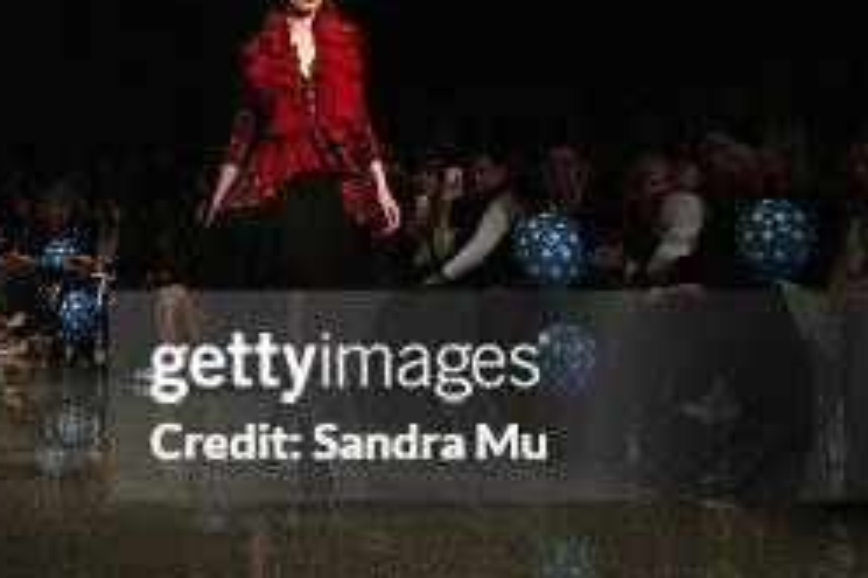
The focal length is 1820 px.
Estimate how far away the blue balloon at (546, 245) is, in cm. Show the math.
Edges: (549, 208), (549, 291)
True size ≈ 25.0 cm
Size in pixels = 291 − 208 = 83 px
Distance from the camera = focal length × true size / size in pixels = 1820 × 25.0 / 83 = 548.2 cm
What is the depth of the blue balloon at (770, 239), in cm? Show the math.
Edges: (774, 197), (774, 283)
True size ≈ 22.7 cm
Size in pixels = 283 − 197 = 86 px
Distance from the camera = focal length × true size / size in pixels = 1820 × 22.7 / 86 = 480.4 cm
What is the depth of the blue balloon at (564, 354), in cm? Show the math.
Edges: (569, 322), (569, 394)
True size ≈ 20.6 cm
Size in pixels = 394 − 322 = 72 px
Distance from the camera = focal length × true size / size in pixels = 1820 × 20.6 / 72 = 520.7 cm
